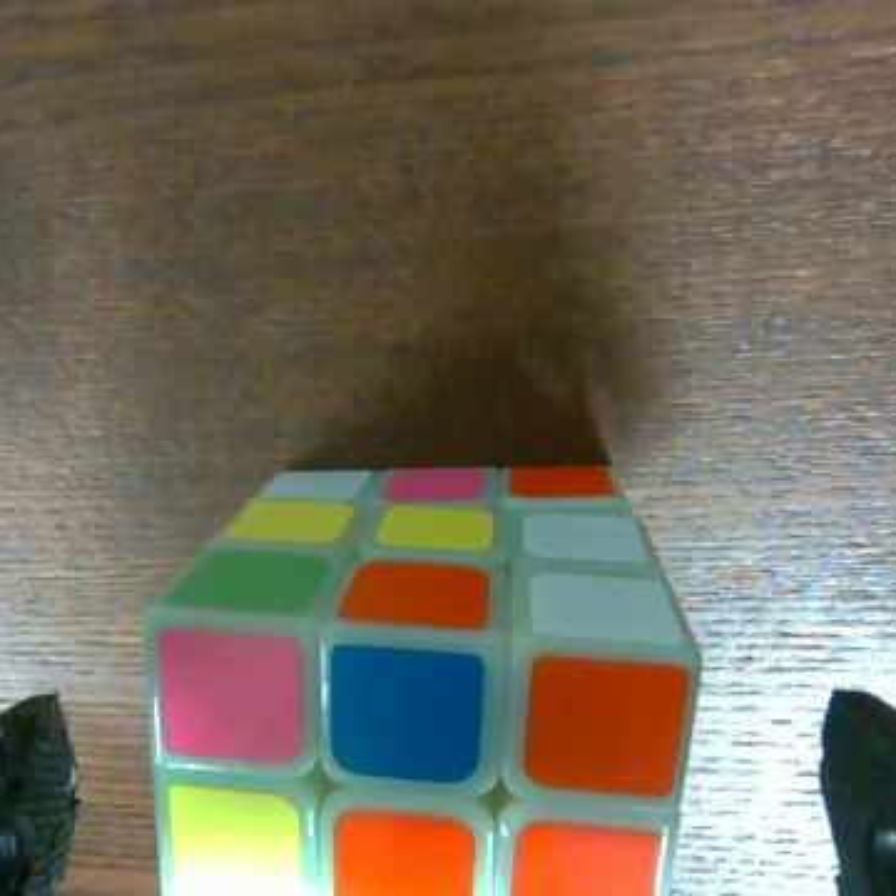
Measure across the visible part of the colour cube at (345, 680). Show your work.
Real size ≈ 5.4 cm
Edge pixels: (150, 680), (698, 680)
Apparent size = 698 - 150 = 548 px
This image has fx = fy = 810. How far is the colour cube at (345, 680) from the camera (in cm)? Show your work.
Distance = focal length · real size / apparent size = 810 · 5.4 / 548 = 8.0 cm
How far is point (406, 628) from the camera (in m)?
0.08
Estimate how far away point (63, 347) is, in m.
0.14
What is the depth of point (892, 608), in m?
0.13
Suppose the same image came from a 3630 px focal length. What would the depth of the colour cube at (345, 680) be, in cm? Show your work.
Distance = focal length · real size / apparent size = 3630 · 5.4 / 548 = 35.8 cm
